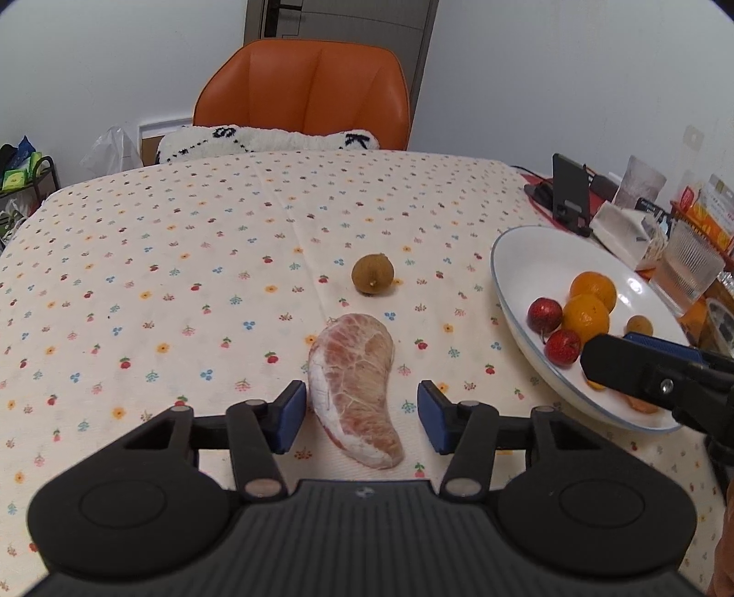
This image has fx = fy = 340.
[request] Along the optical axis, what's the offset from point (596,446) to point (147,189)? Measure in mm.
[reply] 237
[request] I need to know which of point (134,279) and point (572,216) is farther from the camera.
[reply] point (572,216)
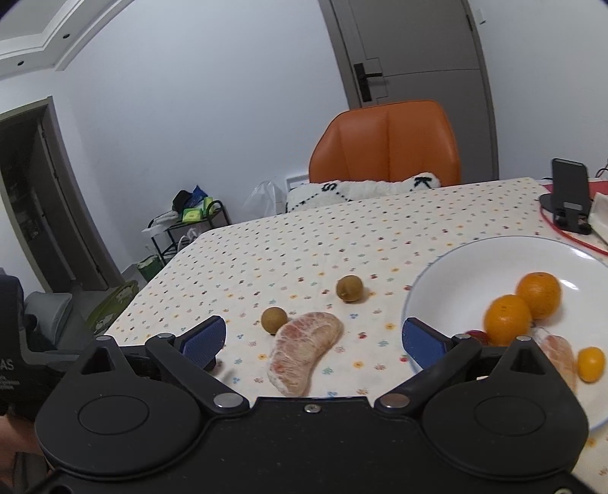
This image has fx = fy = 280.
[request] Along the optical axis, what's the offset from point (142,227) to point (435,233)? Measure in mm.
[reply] -1868
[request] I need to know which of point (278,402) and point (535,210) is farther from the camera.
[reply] point (535,210)
